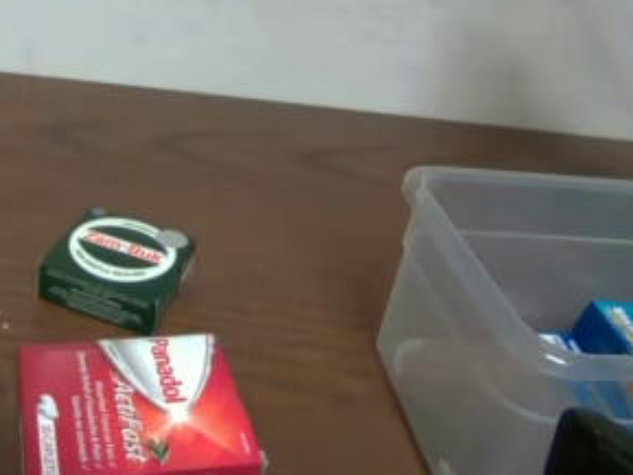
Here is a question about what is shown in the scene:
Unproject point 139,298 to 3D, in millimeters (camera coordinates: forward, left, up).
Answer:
(340, 87, -30)

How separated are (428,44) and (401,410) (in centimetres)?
37.3

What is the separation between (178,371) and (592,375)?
15.3cm

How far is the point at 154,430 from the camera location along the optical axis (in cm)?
26.8

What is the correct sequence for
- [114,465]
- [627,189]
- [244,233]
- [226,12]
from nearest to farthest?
[114,465]
[627,189]
[244,233]
[226,12]

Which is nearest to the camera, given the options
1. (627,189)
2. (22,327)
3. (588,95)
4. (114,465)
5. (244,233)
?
(114,465)

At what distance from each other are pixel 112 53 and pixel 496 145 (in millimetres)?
342

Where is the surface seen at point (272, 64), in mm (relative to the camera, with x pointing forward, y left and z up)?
(608, 39, 149)

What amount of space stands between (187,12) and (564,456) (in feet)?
1.742

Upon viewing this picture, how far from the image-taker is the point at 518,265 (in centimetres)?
39.1

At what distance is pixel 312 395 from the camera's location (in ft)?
1.138

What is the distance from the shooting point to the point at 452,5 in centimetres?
61.2

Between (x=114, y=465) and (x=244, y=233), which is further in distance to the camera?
(x=244, y=233)

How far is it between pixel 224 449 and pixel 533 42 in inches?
19.83

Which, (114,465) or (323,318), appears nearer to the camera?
(114,465)

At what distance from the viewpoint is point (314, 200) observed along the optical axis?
501 millimetres

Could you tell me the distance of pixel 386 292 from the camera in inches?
17.01

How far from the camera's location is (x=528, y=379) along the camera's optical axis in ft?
0.866

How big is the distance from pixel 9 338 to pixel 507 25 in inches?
19.36

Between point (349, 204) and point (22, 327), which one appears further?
point (349, 204)

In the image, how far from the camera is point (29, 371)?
0.273 metres

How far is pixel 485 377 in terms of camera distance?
28.5 cm

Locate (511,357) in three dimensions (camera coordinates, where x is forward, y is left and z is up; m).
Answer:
(0.264, -0.066, -0.041)
